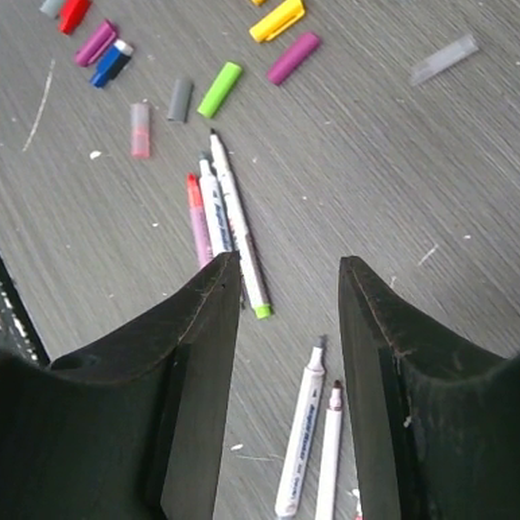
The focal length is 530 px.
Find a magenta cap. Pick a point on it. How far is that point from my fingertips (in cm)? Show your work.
Where the fingertips would meet: pixel (288, 266), depth: about 14.9 cm
Magenta cap: pixel (307, 42), depth: about 34.8 cm
Forward = object depth - fingertip depth = 34.8 - 14.9 = 19.9 cm
Right of the fingertips: about 1.0 cm
Down from the fingertips: about -12.3 cm
Total distance = sqrt(forward^2 + right^2 + down^2) = sqrt(19.9^2 + 1.0^2 + (-12.3)^2) = 23.4 cm
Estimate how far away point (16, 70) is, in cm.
44.3
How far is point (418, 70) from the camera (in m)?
0.325
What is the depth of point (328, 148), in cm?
34.3
